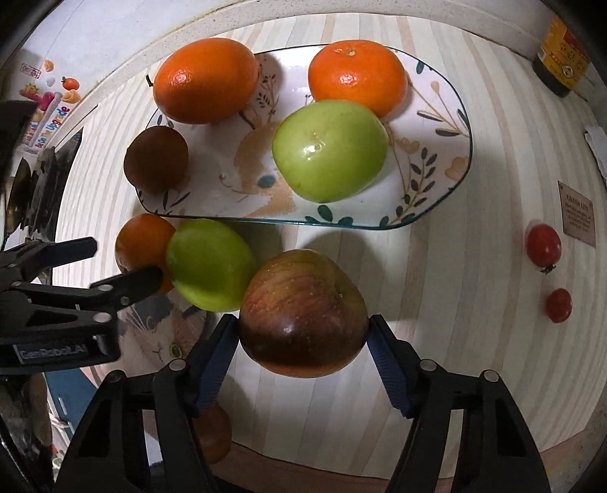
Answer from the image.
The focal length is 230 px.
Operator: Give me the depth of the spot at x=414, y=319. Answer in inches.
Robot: 5.1 inches
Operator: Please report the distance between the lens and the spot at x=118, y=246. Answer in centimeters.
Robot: 12.7 centimeters
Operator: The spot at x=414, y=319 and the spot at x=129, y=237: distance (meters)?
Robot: 0.192 meters
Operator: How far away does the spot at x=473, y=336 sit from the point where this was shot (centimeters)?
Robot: 11.8 centimeters
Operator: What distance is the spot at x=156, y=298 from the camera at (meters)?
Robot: 0.181 meters
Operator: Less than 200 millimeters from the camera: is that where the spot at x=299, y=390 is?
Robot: Yes
